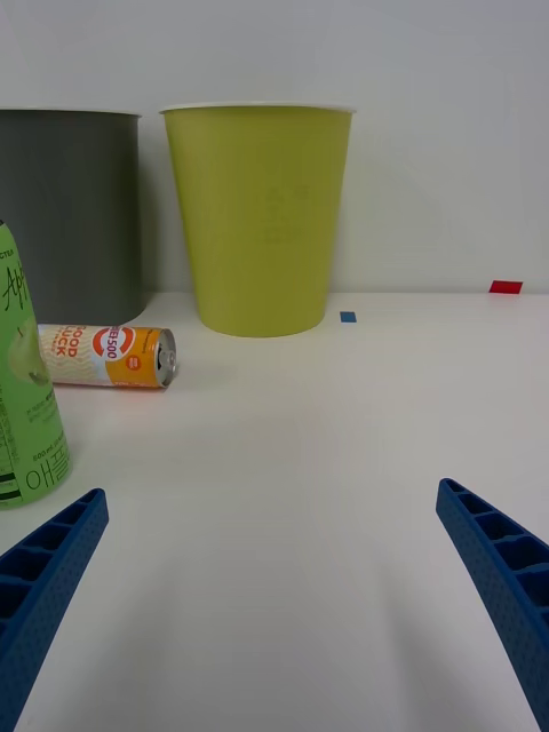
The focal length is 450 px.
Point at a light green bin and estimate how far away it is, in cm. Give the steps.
Pixel: (260, 209)
Edges: (257, 104), (257, 335)
Span in pixels = 335 - 104 = 231 px
Actual span ≈ 22.6 cm
Depth = focal length * actual span / span in pixels = 450 * 22.6 / 231 = 44.0 cm
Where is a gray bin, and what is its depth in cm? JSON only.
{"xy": [71, 201], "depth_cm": 45.1}
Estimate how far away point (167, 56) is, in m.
0.530
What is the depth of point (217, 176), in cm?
42.6
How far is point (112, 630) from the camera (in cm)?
20.3
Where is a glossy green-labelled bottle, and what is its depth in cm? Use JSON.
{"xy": [33, 446], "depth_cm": 26.0}
